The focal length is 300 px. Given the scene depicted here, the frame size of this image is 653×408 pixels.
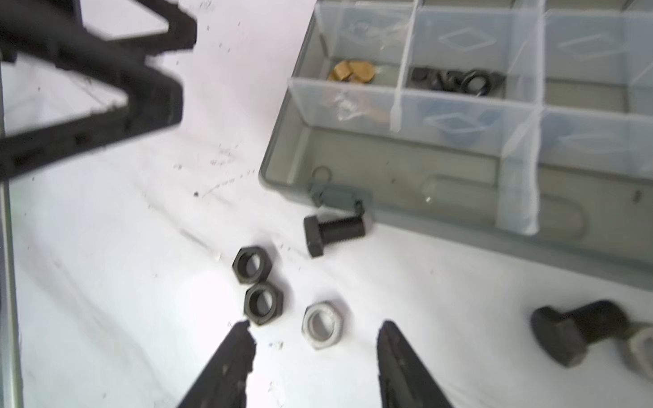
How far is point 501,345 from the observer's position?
0.619 ft

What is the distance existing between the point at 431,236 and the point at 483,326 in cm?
5.5

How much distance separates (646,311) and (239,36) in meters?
0.355

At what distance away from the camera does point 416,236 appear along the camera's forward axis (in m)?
0.211

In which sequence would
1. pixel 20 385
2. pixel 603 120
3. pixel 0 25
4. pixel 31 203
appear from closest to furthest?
pixel 0 25
pixel 603 120
pixel 20 385
pixel 31 203

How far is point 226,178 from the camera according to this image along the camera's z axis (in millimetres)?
248

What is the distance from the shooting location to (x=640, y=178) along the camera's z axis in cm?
19.5

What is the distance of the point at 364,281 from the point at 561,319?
10.3 cm

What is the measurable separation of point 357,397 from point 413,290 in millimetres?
67

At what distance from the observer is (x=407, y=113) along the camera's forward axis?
19.2 centimetres

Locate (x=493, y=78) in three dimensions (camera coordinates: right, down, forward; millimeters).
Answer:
(123, -88, 220)

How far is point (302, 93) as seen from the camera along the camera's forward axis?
0.198 meters

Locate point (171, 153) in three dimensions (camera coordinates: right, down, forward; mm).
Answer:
(-143, -44, 265)

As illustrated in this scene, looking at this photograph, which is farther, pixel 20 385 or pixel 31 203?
pixel 31 203

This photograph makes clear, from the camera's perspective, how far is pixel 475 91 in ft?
0.722

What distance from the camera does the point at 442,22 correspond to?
7.59 inches

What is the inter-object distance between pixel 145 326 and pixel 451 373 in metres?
0.209

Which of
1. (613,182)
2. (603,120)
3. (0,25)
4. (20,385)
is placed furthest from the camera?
(20,385)

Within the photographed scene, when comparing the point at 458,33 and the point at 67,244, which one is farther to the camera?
the point at 67,244

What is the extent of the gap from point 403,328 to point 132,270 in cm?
20.9

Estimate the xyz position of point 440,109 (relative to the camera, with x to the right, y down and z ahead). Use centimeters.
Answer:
(6.8, -5.4, 17.9)

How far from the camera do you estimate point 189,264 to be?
0.768ft
